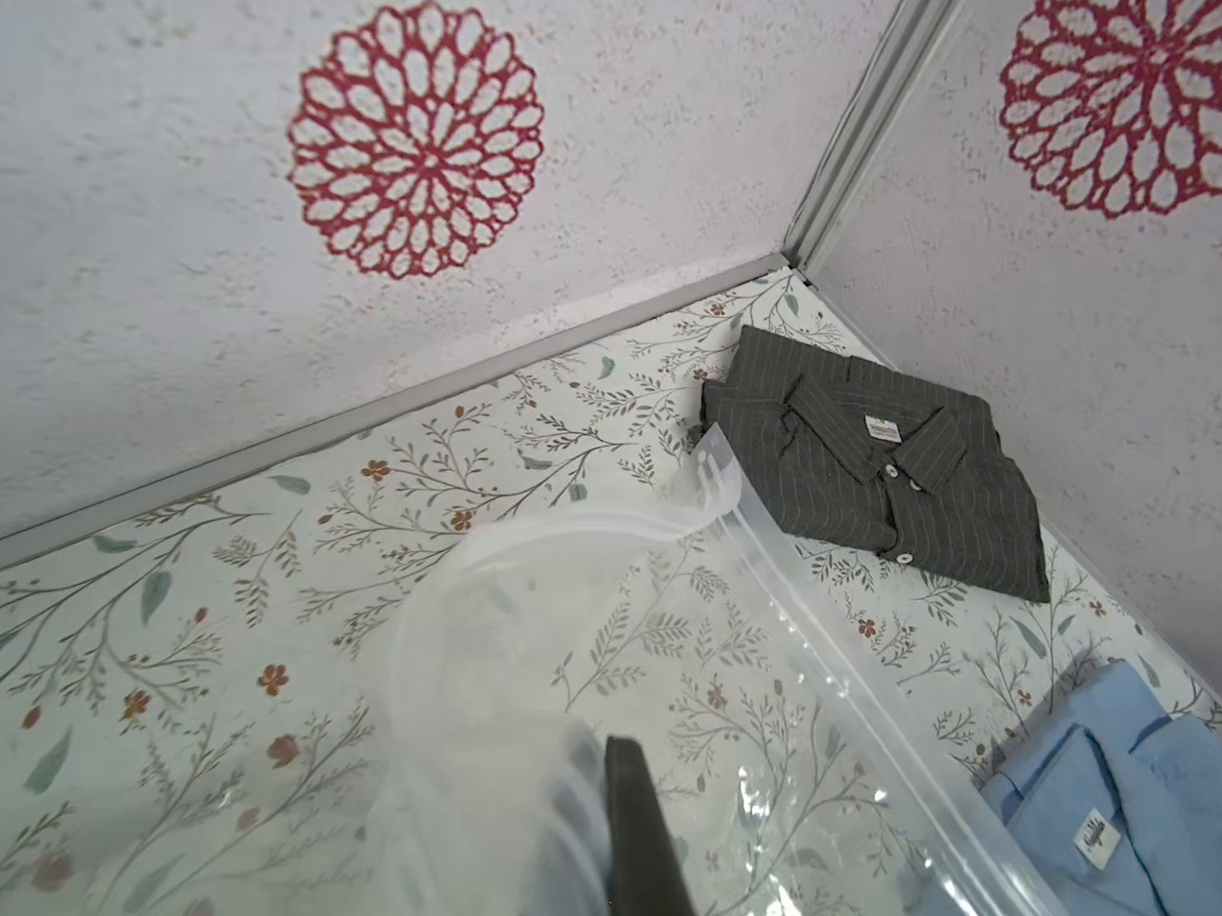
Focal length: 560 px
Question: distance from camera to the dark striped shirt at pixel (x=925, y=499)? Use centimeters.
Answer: 47.2 cm

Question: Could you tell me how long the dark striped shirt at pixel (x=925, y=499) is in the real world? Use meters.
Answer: 0.307 m

